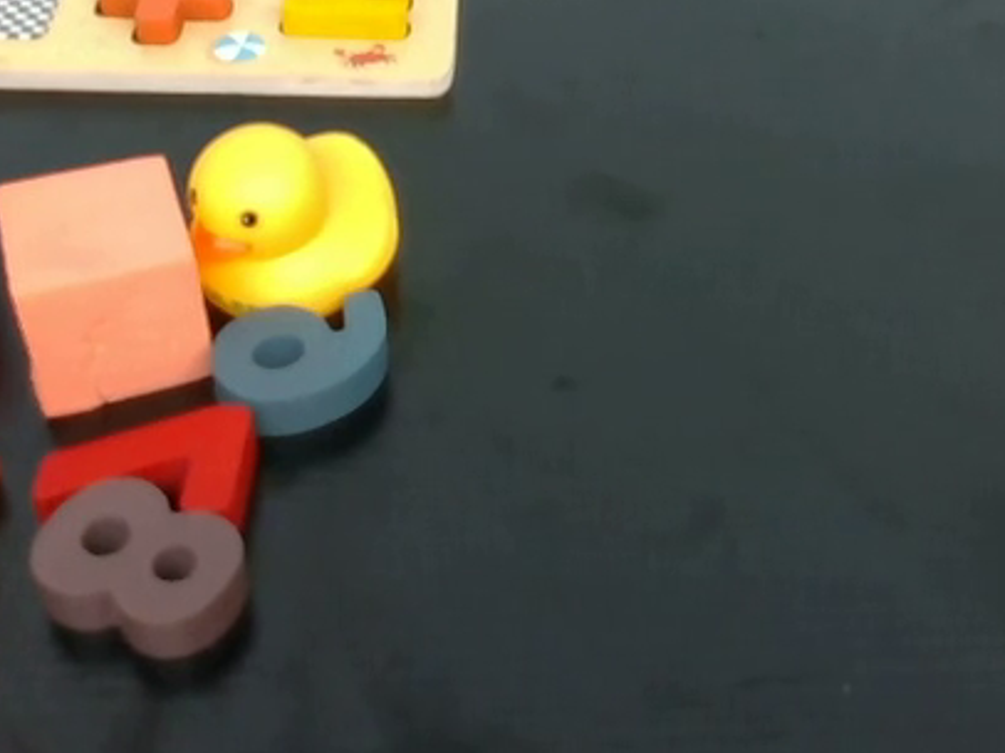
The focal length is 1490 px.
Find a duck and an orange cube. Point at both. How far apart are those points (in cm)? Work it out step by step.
Duck: pixel (290, 224), depth ~ 28.0 cm
Orange cube: pixel (97, 278), depth ~ 25.5 cm
Gap in the image plane ~ 2.8 cm
Depth gap = 28.0 - 25.5 = 2.5 cm
Straight-line distance = sqrt(gap in the image plane**2 + depth gap**2) = sqrt(2.8**2 + 2.5**2) = 3.8 cm
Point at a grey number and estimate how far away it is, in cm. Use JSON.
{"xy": [300, 360], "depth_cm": 27.3}
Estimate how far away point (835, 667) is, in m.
0.251
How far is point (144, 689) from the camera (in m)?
0.234
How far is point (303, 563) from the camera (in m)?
0.253
